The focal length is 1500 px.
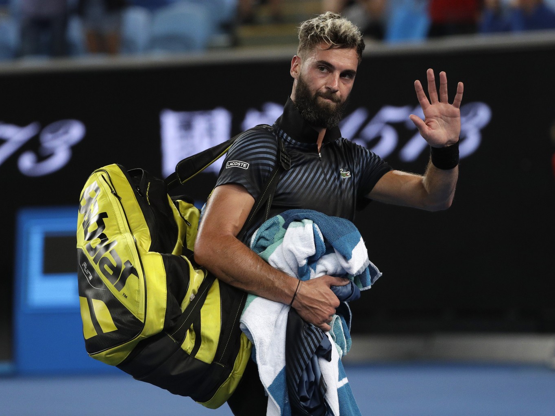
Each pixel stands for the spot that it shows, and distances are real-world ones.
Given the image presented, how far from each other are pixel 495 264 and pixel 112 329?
8.04m

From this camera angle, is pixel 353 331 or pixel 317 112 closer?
pixel 317 112

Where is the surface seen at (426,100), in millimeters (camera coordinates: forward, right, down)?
(4888, 486, -351)

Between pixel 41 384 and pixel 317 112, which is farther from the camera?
pixel 41 384

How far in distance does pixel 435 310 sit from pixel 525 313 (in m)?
0.74

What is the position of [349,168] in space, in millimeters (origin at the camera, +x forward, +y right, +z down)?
(4938, 236, -131)

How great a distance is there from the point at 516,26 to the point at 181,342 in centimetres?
848

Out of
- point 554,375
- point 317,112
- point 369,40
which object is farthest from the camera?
point 369,40

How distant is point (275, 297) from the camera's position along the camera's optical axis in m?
4.29

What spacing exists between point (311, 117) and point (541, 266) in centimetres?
731

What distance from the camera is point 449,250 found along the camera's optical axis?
12.0 metres

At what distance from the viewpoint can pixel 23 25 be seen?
1419cm

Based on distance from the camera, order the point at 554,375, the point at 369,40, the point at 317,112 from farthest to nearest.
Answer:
the point at 369,40, the point at 554,375, the point at 317,112

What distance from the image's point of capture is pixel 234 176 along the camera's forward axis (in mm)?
4476

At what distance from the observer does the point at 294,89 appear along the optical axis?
494 centimetres

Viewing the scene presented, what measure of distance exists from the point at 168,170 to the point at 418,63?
7.82 feet

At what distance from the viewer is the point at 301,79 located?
4.83 m

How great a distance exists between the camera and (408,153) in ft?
39.7

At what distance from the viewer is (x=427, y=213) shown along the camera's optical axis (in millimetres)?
12019

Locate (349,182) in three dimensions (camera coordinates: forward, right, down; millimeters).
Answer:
(4895, 235, -83)

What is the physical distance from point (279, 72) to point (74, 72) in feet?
6.18

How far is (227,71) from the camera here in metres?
12.7

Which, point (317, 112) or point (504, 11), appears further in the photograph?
point (504, 11)
